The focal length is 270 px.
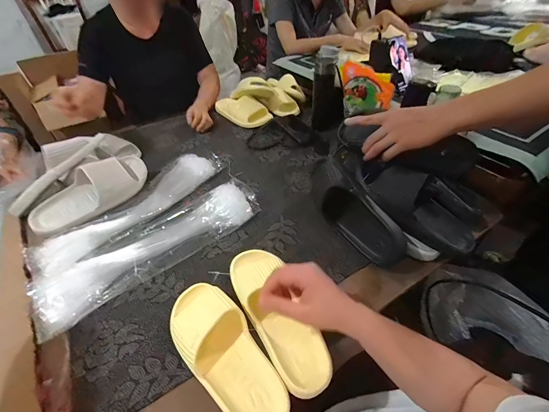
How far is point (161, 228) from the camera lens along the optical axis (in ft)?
1.93

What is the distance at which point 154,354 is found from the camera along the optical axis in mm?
421

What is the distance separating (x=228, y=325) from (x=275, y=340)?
7.5cm

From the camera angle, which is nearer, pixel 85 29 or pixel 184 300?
pixel 184 300

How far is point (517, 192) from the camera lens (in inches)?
24.18

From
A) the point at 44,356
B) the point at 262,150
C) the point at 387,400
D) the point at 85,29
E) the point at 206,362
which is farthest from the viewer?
the point at 85,29

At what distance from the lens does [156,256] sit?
0.54 m

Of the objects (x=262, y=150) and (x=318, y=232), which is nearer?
(x=318, y=232)

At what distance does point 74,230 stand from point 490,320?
938 mm

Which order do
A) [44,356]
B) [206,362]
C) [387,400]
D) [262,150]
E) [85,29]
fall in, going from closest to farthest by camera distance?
[206,362]
[44,356]
[387,400]
[262,150]
[85,29]

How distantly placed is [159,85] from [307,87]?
591mm

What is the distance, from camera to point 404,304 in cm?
72.8

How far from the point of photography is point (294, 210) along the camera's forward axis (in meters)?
0.64

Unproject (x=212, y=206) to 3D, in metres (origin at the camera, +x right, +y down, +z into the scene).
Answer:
(-0.138, 0.002, 0.605)

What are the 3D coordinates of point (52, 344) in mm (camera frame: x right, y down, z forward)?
(-357, 222, 439)

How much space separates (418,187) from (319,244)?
0.22 m

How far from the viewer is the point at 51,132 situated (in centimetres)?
193.3

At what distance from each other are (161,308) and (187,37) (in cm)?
101.4

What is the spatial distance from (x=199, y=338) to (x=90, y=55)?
1093 millimetres

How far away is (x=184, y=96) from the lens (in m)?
1.13

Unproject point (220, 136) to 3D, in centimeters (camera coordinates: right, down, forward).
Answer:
(-18.2, -23.4, 92.3)

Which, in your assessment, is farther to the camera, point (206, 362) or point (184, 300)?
point (184, 300)

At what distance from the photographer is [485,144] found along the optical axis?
60.6cm
